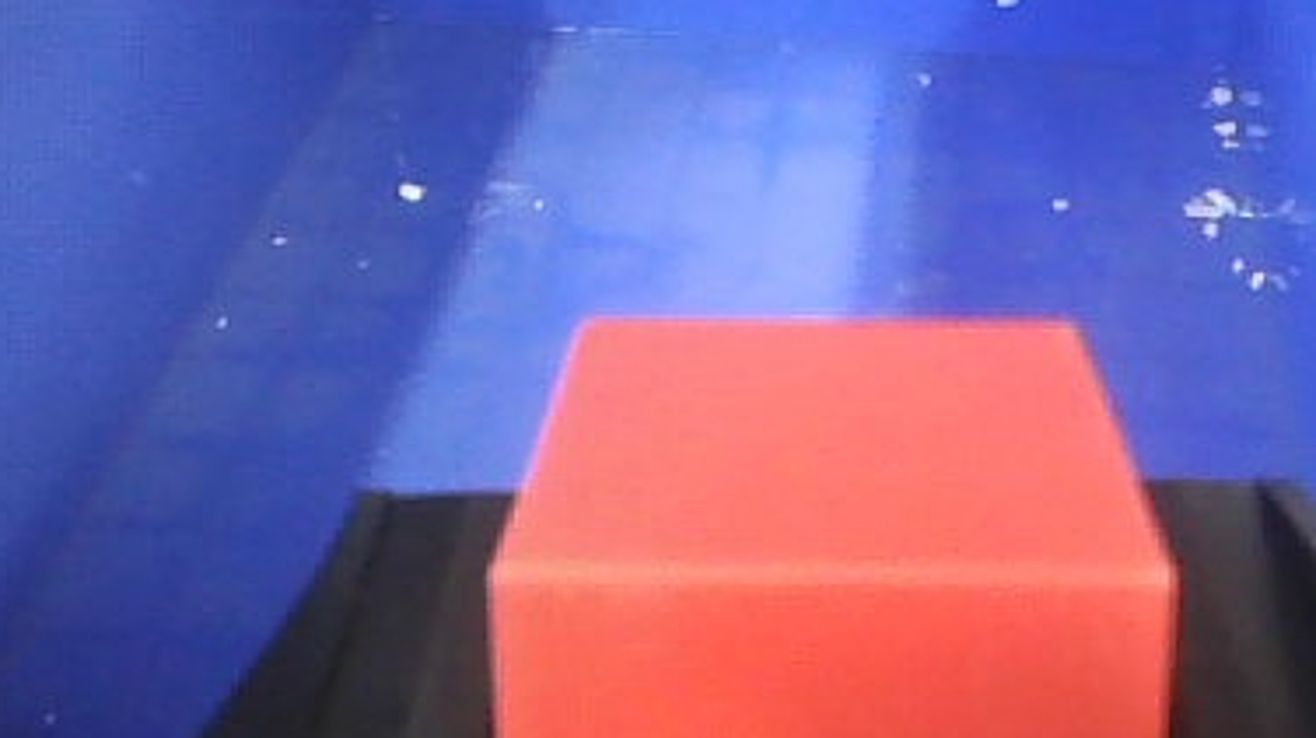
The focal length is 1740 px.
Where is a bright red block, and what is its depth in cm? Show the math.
Position in the image: (827, 666)
Edges: (491, 675), (1174, 675)
Span in pixels = 1174 - 491 = 683 px
Real span: about 3.2 cm
Distance from the camera = focal length * real span / span in pixels = 1740 * 3.2 / 683 = 8.2 cm
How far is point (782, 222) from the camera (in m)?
0.529
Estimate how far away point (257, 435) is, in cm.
45.4
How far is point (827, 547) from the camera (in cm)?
8.3
